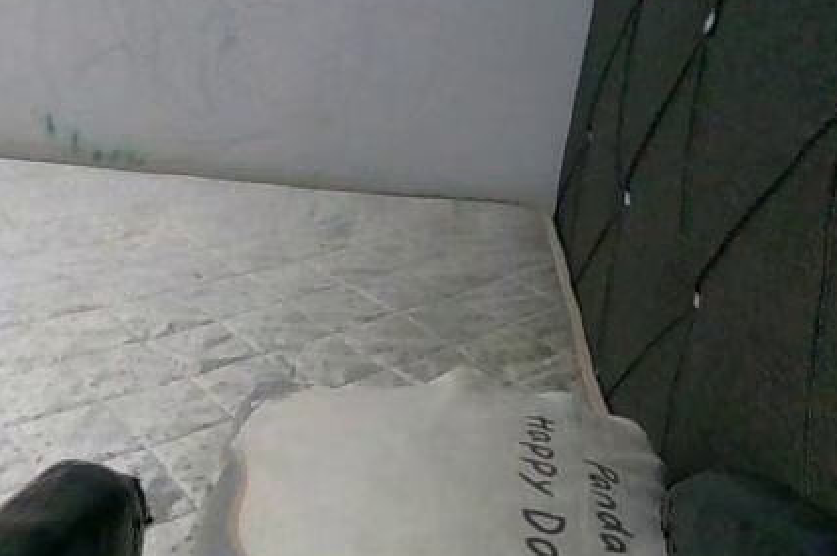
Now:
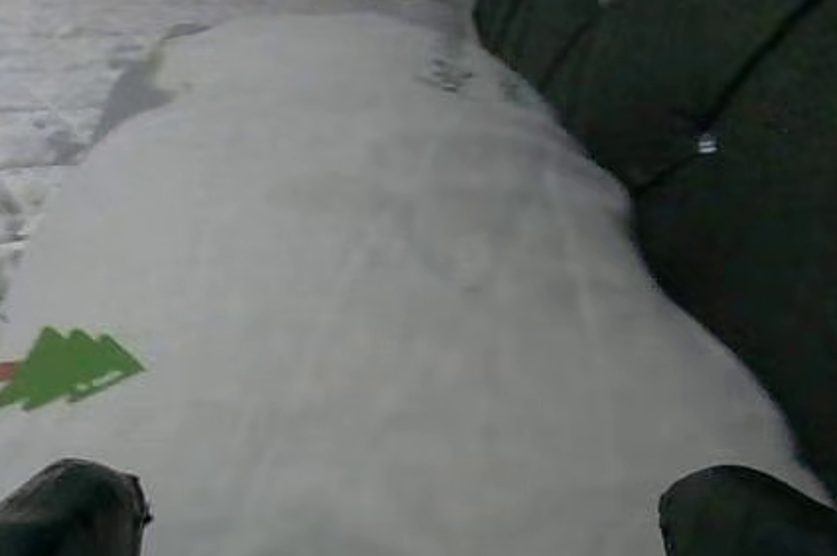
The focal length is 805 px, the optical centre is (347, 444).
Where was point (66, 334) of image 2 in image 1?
out of view
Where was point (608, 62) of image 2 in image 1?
[713, 396]
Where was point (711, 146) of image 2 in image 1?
out of view
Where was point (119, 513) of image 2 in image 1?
on the gripper
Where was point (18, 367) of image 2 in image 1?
out of view
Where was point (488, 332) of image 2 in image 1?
out of view
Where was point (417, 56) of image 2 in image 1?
[504, 506]
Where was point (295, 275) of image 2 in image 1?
out of view
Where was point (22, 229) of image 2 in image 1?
out of view
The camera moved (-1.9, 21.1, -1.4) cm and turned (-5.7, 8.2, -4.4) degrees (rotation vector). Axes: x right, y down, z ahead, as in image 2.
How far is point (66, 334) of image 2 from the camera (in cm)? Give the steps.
Same point in image 1: out of view, so can't triangulate
Depth: about 26.5 cm
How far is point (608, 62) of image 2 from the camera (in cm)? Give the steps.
Same point in image 1: (713, 396)
Lens distortion: small
Corrected for the turn = (713, 396) rotated by (5.7, -8.2, 4.4) degrees = (590, 342)
Parallax in y = 342 - 62 = 280 px
Pixels from centre = 342 - 444 = -102 px
Depth = (focal length * move down - pixels from centre * move ahead) / parallax = (805 * 21.1 - (-102) * (-1.4)) / 280 = (16985.5 - 142.8) / 280 = 16842.7 / 280 = 60.2 cm
